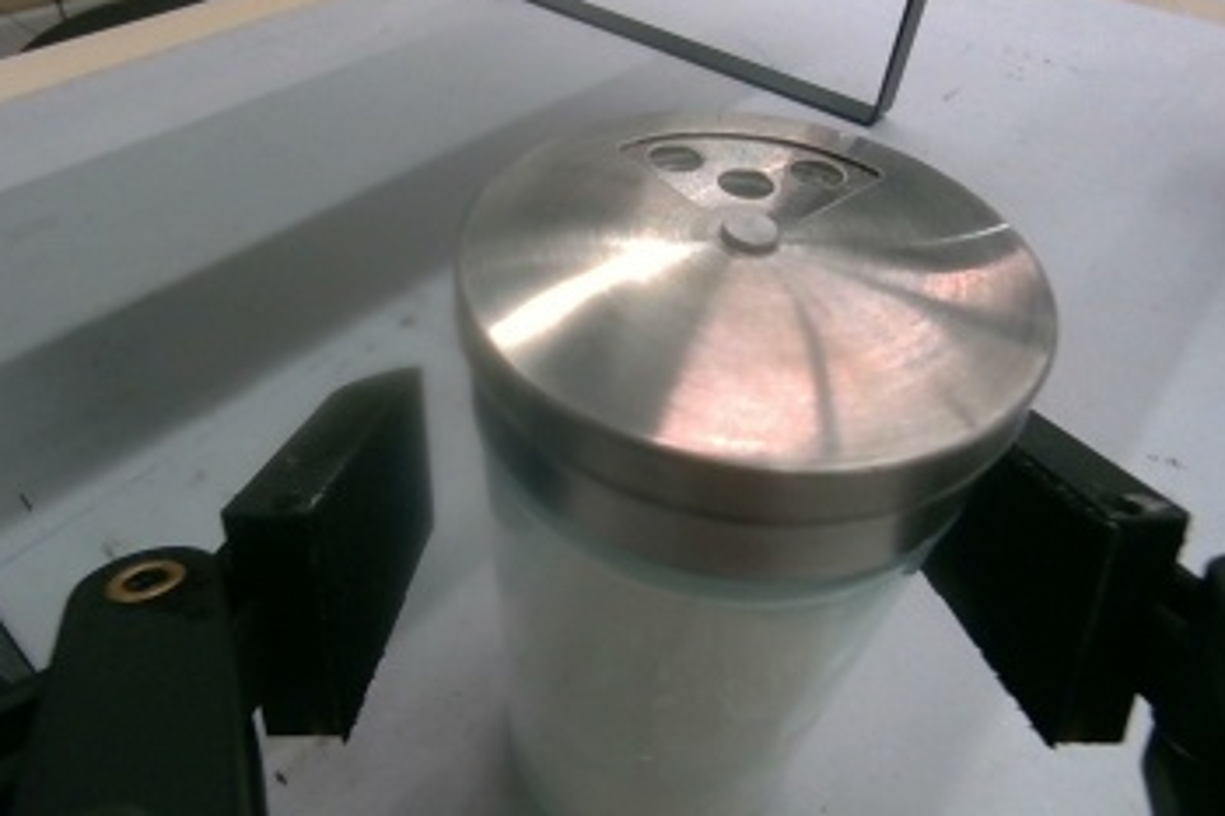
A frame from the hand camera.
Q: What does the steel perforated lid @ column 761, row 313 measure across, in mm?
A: 41mm
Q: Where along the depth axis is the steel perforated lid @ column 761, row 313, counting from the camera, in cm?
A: 5.7cm
